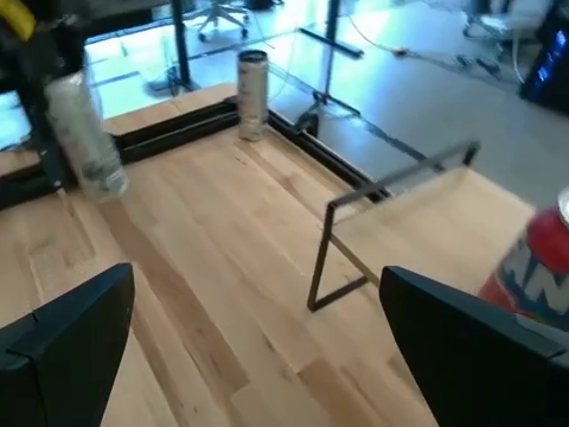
* **side offset the red canned beverage at [544, 284]:** 16.6 centimetres to the right
* **the red canned beverage at [544, 284] depth from viewpoint:** 21.4 centimetres
